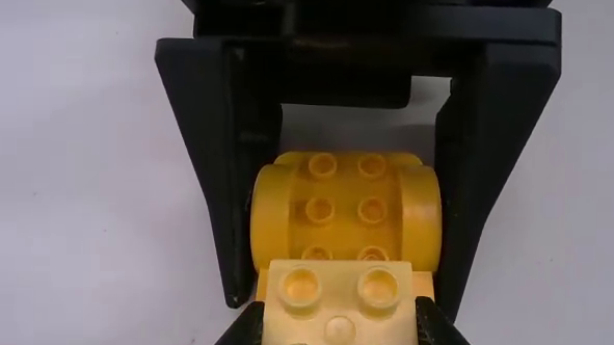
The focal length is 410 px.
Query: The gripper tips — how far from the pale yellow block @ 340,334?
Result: ~0.9 centimetres
